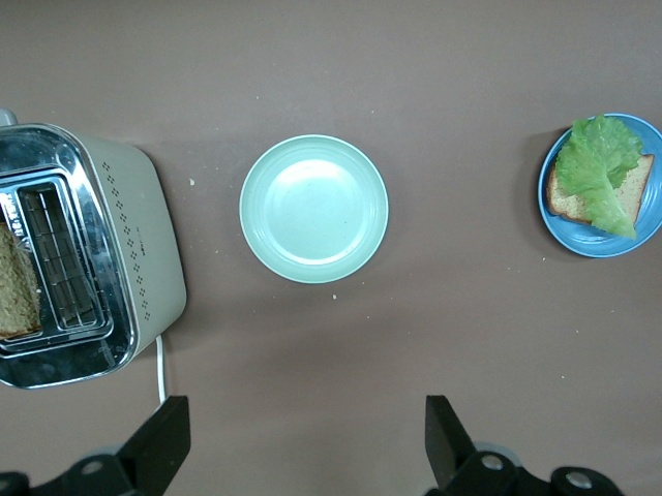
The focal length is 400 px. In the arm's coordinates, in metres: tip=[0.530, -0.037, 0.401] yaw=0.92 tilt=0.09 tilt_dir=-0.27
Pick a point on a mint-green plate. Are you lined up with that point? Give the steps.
Mint-green plate: at (313, 204)
Where the gripper would land: (317, 248)
Gap right in the image ≈ -0.003 m
Gap up in the image ≈ 0.060 m
Image right, in the arm's axes = (cos(yaw), sin(yaw)) = (cos(0.92), sin(0.92)) = (0.606, 0.796)
Image up, in the arm's axes = (-sin(yaw), cos(yaw)) = (-0.796, 0.606)
Move = gap right × image right + gap up × image up = -0.003 × (0.606, 0.796) + 0.060 × (-0.796, 0.606) = (-0.050, 0.034) m
Goal = tip + move = (0.530, -0.037) + (-0.050, 0.034) = (0.480, -0.003) m
Length of the move = √((-0.050)² + 0.034²) = 0.060 m
Lined up (within 0.02 m)? 0.060 ≥ 0.02, so no
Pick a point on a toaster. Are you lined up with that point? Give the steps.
Toaster: at (84, 206)
Where the gripper would land: (317, 248)
Gap right in the image ≈ -0.213 m
Gap up in the image ≈ 0.073 m
Image right, in the arm's axes = (cos(yaw), sin(yaw)) = (cos(0.92), sin(0.92)) = (0.606, 0.796)
Image up, in the arm's axes = (-sin(yaw), cos(yaw)) = (-0.796, 0.606)
Move = gap right × image right + gap up × image up = -0.213 × (0.606, 0.796) + 0.073 × (-0.796, 0.606) = (-0.187, -0.125) m
Goal = tip + move = (0.530, -0.037) + (-0.187, -0.125) = (0.343, -0.162) m
Length of the move = √((-0.187)² + (-0.125)²) = 0.225 m
Lined up (within 0.02 m)? 0.225 ≥ 0.02, so no
